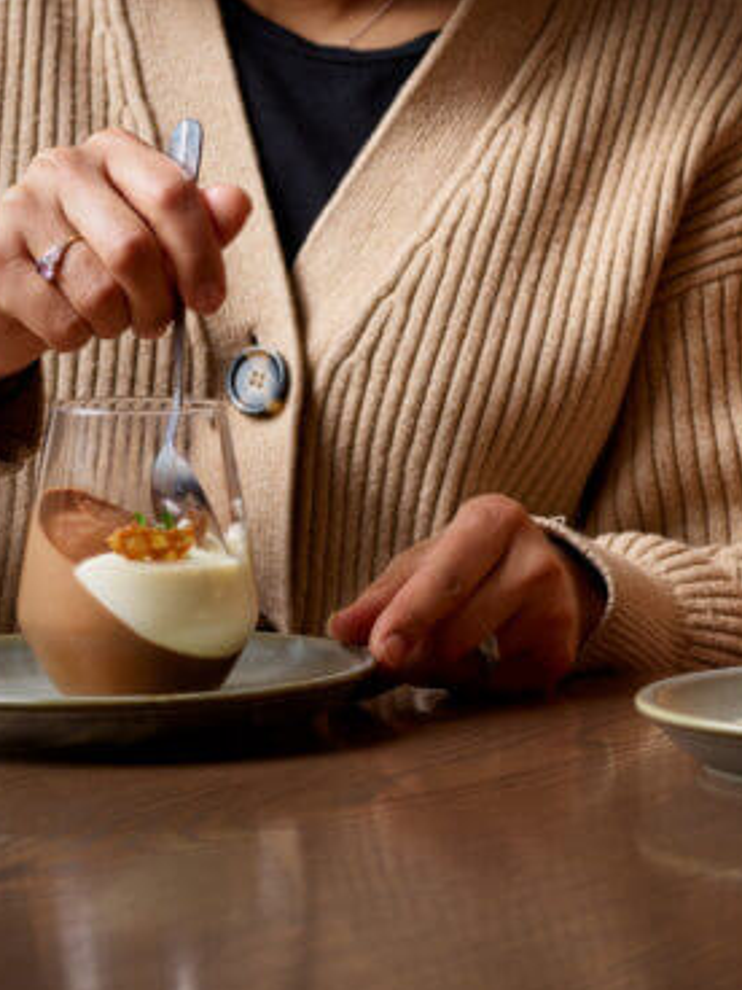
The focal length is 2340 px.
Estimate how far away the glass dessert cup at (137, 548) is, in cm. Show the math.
Opposite edges: (133, 399), (133, 697)
True size: about 13.5 cm
Size in the image = 697 - 399 = 298 px
Depth = focal length * true size / size in the image = 2340 * 13.5 / 298 = 106.0 cm
